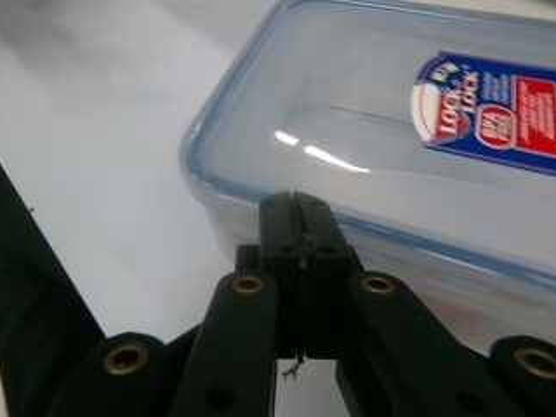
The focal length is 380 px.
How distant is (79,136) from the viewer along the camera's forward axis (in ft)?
0.718

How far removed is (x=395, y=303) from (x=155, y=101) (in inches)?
8.31

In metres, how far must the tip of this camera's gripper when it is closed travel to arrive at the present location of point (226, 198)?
0.076

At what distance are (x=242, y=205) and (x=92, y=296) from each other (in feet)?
0.259

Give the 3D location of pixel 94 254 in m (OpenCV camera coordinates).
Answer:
(-0.088, 0.022, 0.175)

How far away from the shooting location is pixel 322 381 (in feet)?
0.476

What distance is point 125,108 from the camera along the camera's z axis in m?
0.232

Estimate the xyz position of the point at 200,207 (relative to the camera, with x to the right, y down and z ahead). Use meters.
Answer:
(-0.040, 0.000, 0.190)

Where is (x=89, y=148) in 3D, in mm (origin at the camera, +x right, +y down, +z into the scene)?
(-110, -35, 213)

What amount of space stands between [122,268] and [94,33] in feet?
0.669

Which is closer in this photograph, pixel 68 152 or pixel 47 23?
pixel 68 152

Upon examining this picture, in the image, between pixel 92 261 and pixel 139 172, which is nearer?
pixel 92 261

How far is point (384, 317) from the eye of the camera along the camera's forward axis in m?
0.064

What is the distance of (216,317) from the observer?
0.063m

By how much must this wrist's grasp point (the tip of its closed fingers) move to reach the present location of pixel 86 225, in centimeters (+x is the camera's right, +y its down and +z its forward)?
(-9.9, 0.2, 7.2)

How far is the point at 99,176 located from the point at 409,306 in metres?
0.185

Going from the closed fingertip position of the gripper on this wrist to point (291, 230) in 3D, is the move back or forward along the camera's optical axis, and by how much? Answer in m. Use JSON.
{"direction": "back", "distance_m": 0.025}

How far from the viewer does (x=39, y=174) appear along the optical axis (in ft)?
0.666

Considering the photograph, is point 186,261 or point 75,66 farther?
point 75,66

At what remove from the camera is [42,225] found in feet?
0.605

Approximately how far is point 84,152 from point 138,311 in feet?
0.350

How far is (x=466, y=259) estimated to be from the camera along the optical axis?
5.61 inches

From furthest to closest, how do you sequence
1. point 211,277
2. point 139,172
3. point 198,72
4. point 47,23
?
point 47,23, point 198,72, point 139,172, point 211,277

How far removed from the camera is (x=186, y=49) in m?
0.264

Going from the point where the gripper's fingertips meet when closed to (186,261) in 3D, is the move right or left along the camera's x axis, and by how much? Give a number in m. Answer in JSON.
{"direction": "left", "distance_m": 0.044}

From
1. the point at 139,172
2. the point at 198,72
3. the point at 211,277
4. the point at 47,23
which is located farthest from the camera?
the point at 47,23

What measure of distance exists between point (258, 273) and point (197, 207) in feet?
0.395
